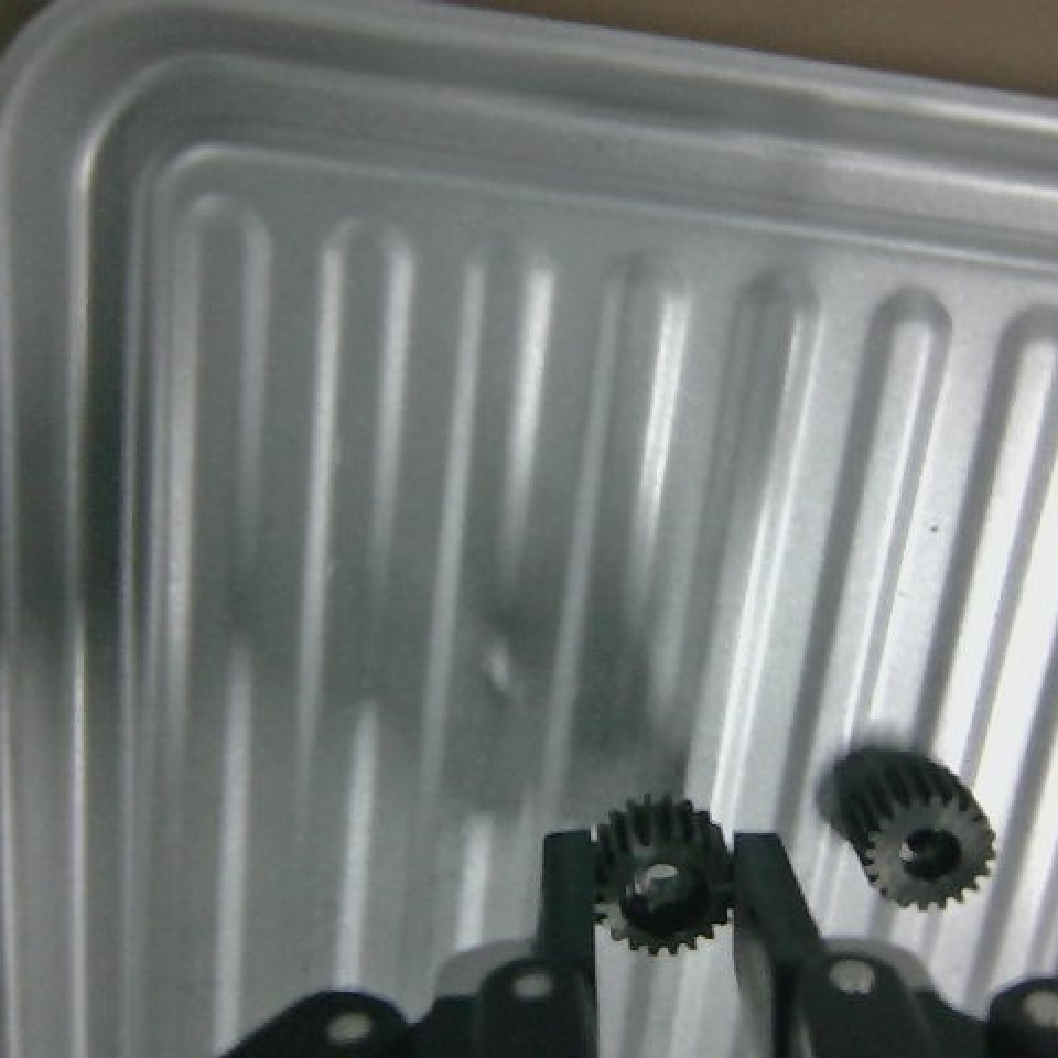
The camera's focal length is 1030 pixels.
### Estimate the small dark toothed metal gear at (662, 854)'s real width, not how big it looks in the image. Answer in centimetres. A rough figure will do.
2 cm

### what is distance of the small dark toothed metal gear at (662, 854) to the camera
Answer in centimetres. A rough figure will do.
15 cm

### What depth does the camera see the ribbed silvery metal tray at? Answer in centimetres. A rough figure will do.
16 cm

